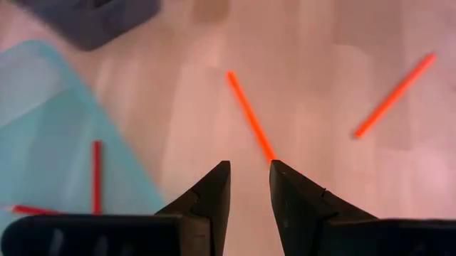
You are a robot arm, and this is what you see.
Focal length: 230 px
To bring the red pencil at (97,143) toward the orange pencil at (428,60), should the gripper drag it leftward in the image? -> no
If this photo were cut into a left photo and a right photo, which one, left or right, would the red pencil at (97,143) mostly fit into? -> left
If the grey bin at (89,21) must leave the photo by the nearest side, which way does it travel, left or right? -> left
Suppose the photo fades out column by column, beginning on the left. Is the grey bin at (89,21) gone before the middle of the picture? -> yes
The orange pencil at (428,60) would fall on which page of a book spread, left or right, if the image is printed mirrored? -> left
